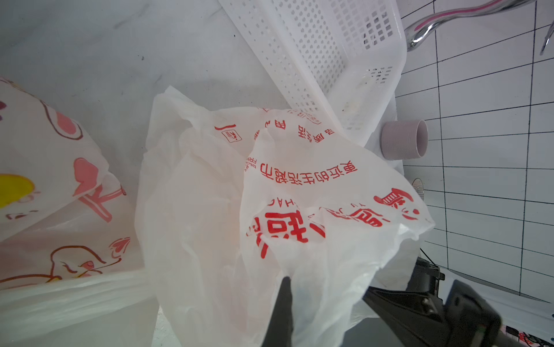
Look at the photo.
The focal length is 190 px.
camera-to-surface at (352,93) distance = 36 cm
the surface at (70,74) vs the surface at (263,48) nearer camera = the surface at (70,74)
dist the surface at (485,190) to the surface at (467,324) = 55 cm
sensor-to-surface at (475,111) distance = 50 cm
